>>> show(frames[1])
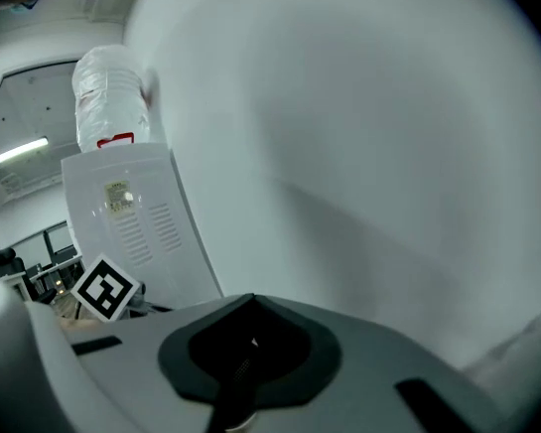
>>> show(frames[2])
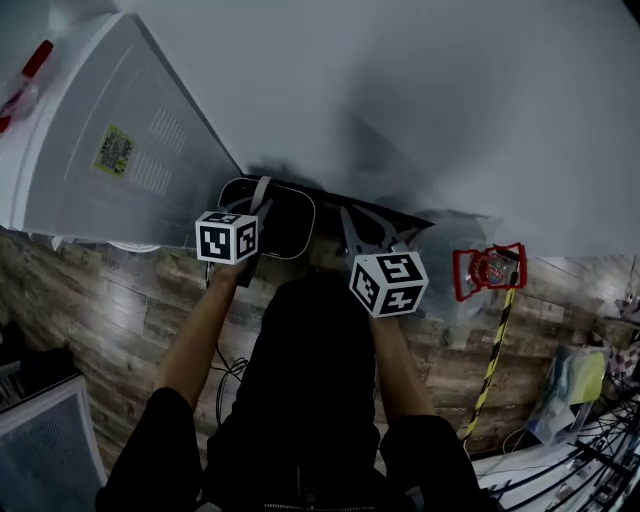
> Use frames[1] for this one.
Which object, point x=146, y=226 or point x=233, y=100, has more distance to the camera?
point x=146, y=226
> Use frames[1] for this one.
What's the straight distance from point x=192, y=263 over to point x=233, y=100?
38 cm
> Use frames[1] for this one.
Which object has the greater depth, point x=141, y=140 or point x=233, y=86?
point x=141, y=140
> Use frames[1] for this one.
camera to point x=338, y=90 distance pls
12 cm
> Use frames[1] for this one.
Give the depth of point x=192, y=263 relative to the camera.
36 cm
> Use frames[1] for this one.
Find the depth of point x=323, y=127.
14 cm
